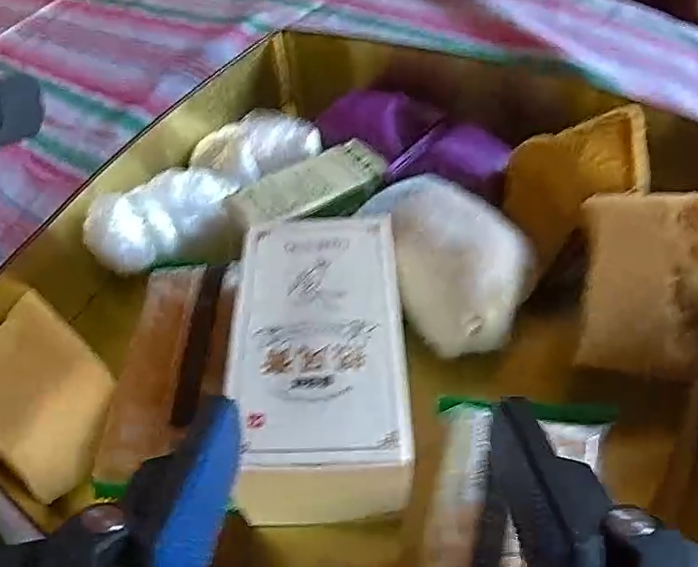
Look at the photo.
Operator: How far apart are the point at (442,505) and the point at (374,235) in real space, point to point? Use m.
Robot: 0.093
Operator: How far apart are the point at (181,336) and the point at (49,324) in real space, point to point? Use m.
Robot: 0.055
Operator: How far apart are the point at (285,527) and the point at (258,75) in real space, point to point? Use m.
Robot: 0.245
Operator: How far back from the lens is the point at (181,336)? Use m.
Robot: 0.212
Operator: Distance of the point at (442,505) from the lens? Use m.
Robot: 0.165
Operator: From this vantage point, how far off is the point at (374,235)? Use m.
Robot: 0.198
